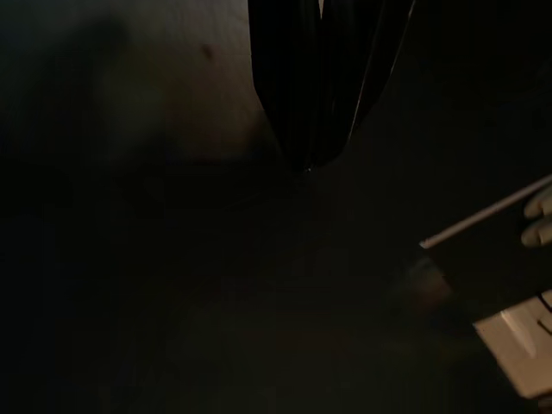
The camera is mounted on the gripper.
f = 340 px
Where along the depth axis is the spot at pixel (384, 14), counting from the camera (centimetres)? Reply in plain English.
Seen from the camera, the spot at pixel (384, 14) lies at a depth of 6.2 centimeters.
